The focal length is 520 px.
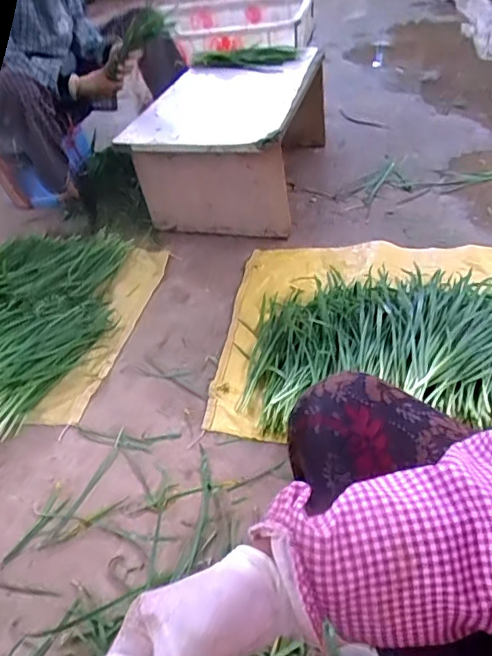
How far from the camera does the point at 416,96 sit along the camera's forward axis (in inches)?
72.79

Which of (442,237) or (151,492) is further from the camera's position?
(442,237)

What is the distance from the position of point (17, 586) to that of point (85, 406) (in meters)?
0.323

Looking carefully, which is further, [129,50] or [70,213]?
[70,213]

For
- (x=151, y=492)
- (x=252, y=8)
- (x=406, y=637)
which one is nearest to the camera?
(x=406, y=637)

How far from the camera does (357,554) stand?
30.8 cm

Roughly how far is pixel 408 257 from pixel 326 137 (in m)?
0.591

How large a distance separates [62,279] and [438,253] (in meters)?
0.873

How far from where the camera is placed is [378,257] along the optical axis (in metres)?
1.218

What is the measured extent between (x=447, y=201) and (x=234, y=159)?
2.107 feet

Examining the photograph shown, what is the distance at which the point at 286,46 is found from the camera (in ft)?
4.655

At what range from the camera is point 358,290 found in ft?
3.484

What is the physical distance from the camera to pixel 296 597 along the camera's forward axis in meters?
0.294

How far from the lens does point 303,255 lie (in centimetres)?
122.9

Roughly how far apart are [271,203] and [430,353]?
23.48 inches

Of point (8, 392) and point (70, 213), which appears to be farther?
point (70, 213)

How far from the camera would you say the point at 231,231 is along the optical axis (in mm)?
1335

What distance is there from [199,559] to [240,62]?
4.008 ft

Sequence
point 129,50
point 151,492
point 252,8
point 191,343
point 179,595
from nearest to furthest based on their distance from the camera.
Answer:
point 179,595 → point 151,492 → point 191,343 → point 129,50 → point 252,8

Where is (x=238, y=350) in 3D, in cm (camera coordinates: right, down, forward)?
(-1.6, 4.6, 102.9)

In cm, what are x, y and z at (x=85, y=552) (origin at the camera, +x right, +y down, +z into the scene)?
(-23.8, 33.3, 76.3)

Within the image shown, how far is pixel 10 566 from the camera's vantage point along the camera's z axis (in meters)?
0.762

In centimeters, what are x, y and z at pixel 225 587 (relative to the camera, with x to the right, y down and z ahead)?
(-1.2, 14.5, 28.9)
